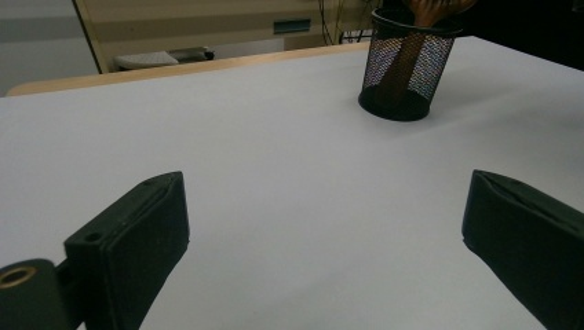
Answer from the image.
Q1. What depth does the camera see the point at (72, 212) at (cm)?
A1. Roughly 20.6 cm.

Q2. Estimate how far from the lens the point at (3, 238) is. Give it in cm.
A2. Roughly 18.7 cm from the viewpoint.

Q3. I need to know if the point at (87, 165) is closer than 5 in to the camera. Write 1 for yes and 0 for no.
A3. 0

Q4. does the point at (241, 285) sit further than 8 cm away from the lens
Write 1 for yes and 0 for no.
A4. 1

